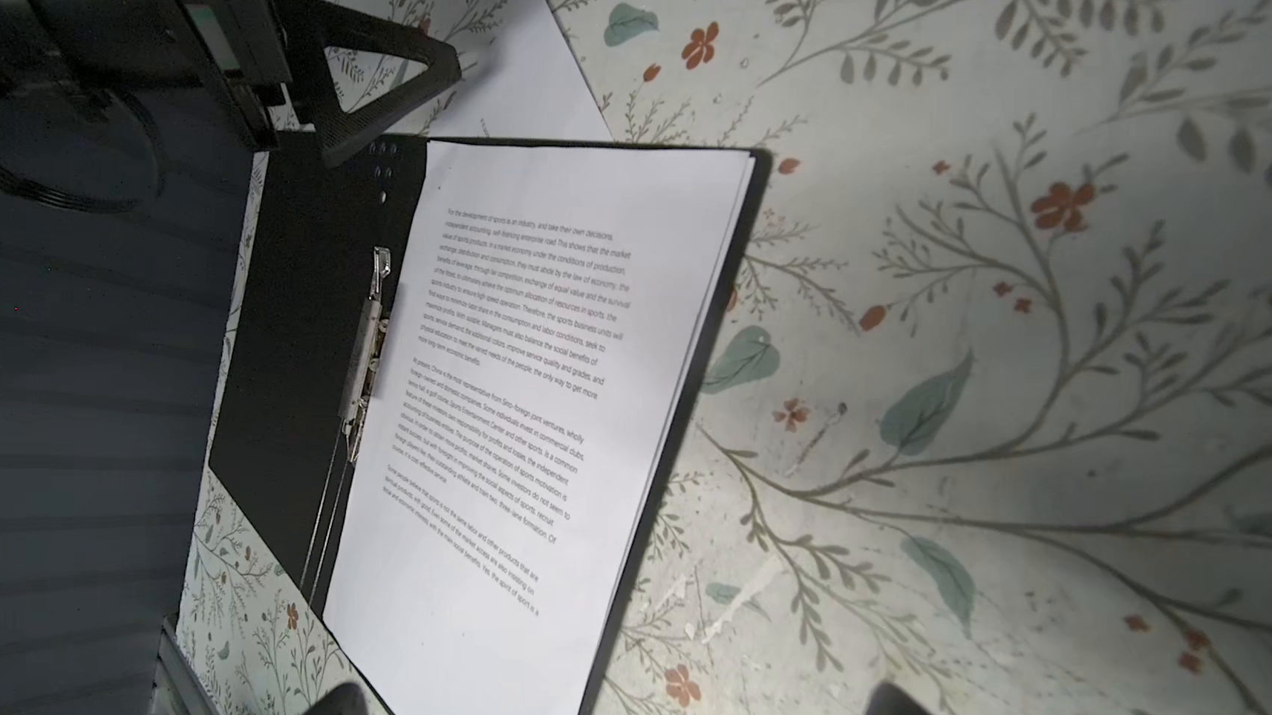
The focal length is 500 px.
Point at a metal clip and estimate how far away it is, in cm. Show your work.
Position in the image: (373, 325)
Opposite edges: (347, 441), (388, 249)
Size in the image = √((388 − 347)² + (441 − 249)²) = 196 px
True size ≈ 12.3 cm
Depth = focal length × true size / size in the image = 500 × 12.3 / 196 = 31.4 cm
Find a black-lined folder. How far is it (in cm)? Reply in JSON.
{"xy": [488, 292], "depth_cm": 26.6}
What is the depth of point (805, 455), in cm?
16.7
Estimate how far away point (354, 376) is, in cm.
29.9
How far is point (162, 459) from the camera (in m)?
0.53
